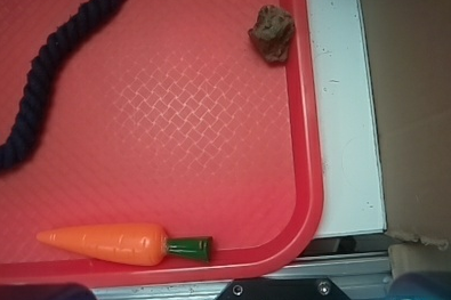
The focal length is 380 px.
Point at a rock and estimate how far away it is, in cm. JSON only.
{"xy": [273, 31], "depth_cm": 25.4}
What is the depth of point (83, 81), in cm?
28.3
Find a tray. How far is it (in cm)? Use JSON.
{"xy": [300, 66], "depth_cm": 26.8}
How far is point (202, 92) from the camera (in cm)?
28.2
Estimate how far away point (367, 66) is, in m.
0.284
